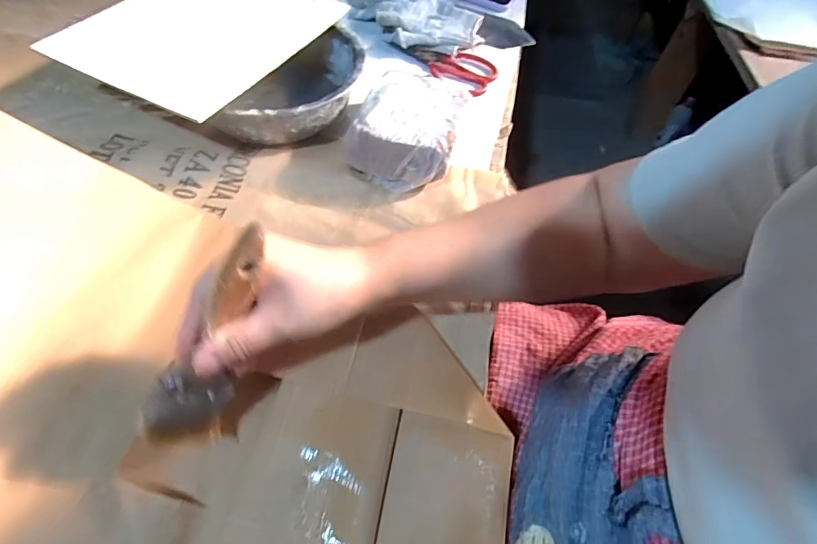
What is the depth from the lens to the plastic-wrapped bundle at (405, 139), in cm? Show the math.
Edges: (430, 76), (394, 192)
Actual span across the view ≈ 14.3 cm
Span in the image = sqrt((430 - 394)^2 + (192 - 76)^2) = 121 px
Focal length ≈ 450 px
Depth = focal length * actual span / span in the image = 450 * 14.3 / 121 = 53.2 cm
